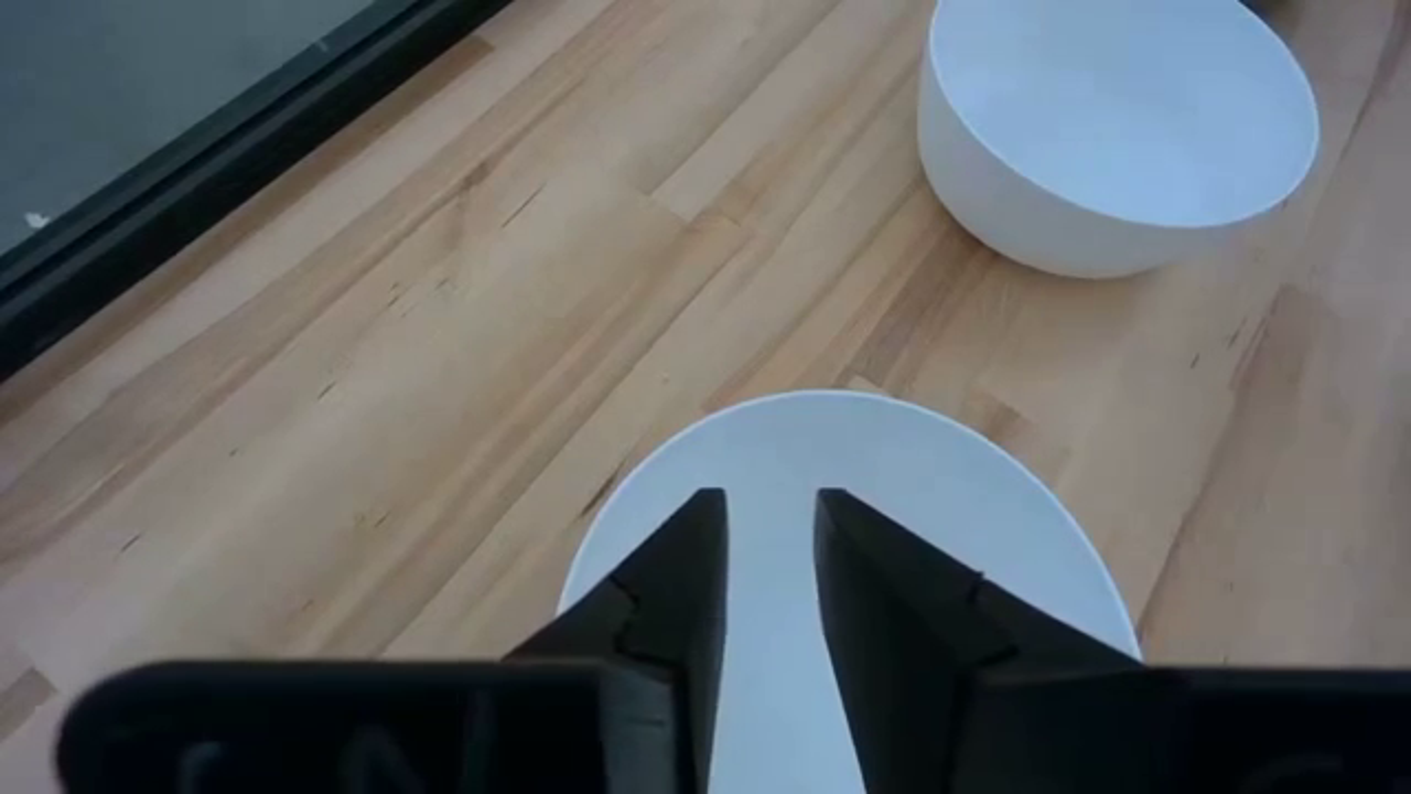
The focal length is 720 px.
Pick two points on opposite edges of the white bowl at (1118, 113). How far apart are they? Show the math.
Physical span ≈ 14.9 cm
Opposite edges: (920, 138), (1317, 138)
Apparent span = 1317 - 920 = 397 px
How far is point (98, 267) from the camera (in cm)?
27.0
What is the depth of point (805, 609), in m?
0.248
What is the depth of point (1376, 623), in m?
0.261
